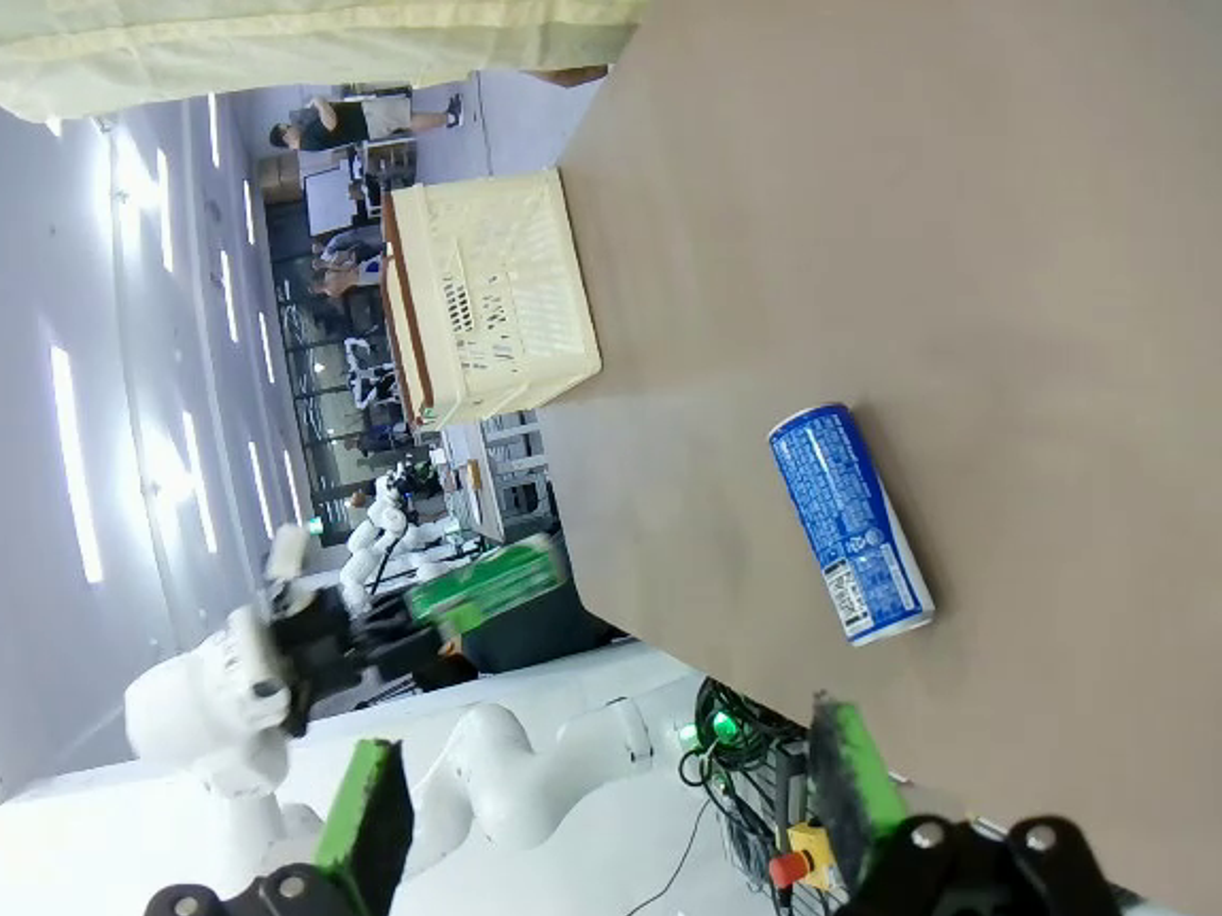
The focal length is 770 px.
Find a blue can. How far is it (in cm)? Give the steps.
Position in the image: (874, 579)
Endpoints: (806, 411), (895, 632)
Apparent size = sqrt((895 - 806)^2 + (632 - 411)^2) = 238 px
Physical size: about 13.1 cm
Depth = focal length * physical size / apparent size = 770 * 13.1 / 238 = 42.4 cm
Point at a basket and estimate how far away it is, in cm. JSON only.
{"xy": [496, 319], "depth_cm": 81.8}
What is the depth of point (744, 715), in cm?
100.0
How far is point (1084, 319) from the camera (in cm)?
26.8
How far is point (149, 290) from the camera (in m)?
4.018
